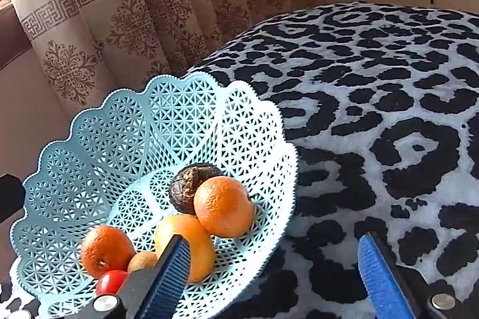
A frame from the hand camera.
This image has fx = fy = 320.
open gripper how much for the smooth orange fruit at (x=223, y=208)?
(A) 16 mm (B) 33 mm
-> B
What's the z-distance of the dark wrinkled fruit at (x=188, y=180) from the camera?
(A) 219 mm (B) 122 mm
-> A
